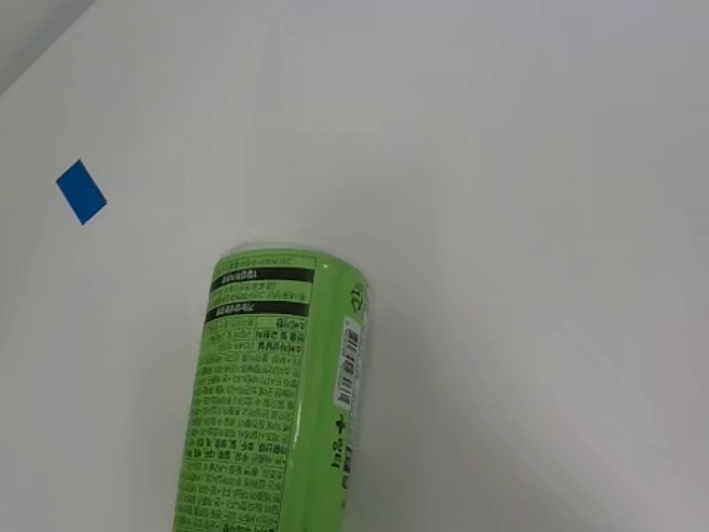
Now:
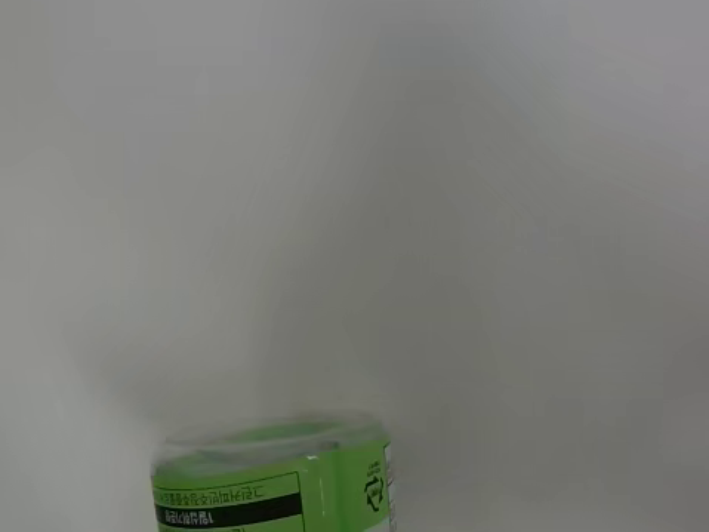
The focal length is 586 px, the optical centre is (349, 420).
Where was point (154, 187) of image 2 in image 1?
[246, 152]
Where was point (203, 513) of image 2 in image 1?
[251, 271]
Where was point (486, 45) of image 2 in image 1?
[469, 103]
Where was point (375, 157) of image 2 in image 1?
[393, 152]
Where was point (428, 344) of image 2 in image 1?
[404, 262]
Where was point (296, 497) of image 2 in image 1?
[312, 272]
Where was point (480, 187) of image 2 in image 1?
[453, 175]
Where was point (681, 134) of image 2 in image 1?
[570, 161]
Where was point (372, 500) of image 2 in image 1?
[354, 302]
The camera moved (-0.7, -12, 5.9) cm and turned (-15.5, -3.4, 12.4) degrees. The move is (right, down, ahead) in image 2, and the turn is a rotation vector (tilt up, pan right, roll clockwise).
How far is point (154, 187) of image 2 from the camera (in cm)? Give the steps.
Same point in image 1: (246, 152)
Lens distortion: small
With the camera's turn undone = (246, 152) rotated by (15.5, 3.4, -12.4) degrees = (183, -34)
Disparity in y = -34 − 187 = -221 px
Pixels from centre = -34 − 420 = -454 px
Depth = (focal length × move down − pixels from centre × move ahead) ÷ disparity = (586 × (-12) − (-454) × 5.9) ÷ (-221) = (-7032 − (-2678.6)) ÷ (-221) = -4353.4 ÷ (-221) = 19.7 cm
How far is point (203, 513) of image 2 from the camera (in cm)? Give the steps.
Same point in image 1: (251, 271)
Lens distortion: small
With the camera's turn undone = (251, 271) rotated by (15.5, 3.4, -12.4) degrees = (227, 114)
Disparity in y = 114 − 513 = -399 px
Pixels from centre = 114 − 420 = -306 px
Depth = (focal length × move down − pixels from centre × move ahead) ÷ disparity = (586 × (-12) − (-306) × 5.9) ÷ (-399) = (-7032 − (-1805.4)) ÷ (-399) = -5226.6 ÷ (-399) = 13.1 cm
